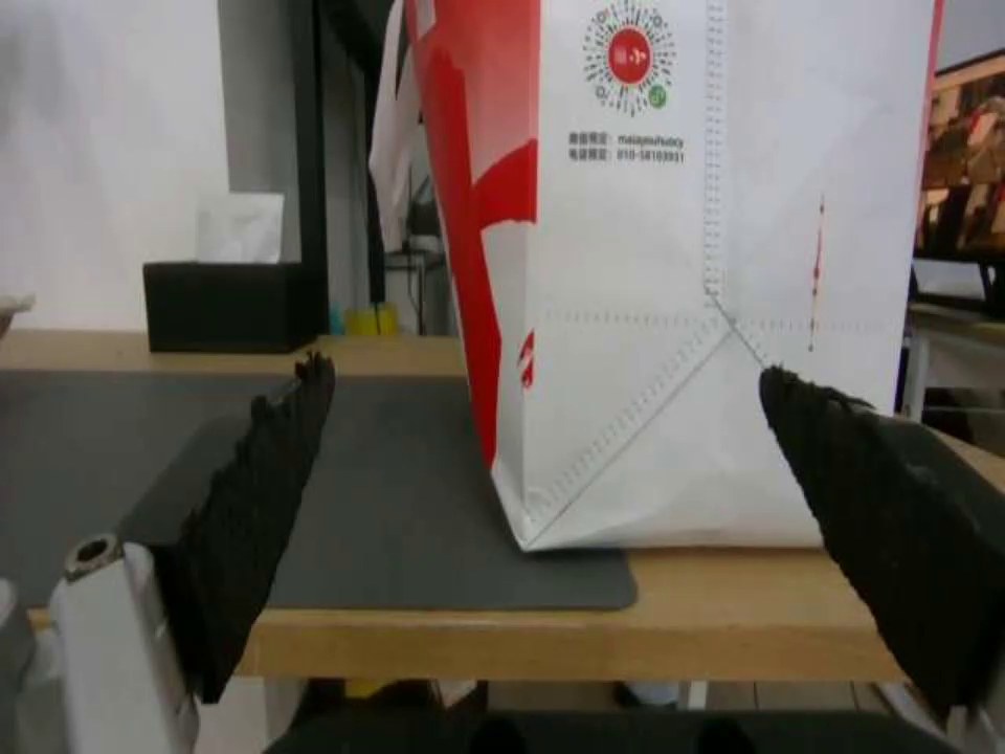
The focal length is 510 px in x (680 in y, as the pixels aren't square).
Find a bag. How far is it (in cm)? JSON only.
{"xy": [679, 263], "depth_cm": 25.3}
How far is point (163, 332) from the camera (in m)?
0.708
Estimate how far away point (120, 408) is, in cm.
48.7
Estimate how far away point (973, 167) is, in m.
1.068
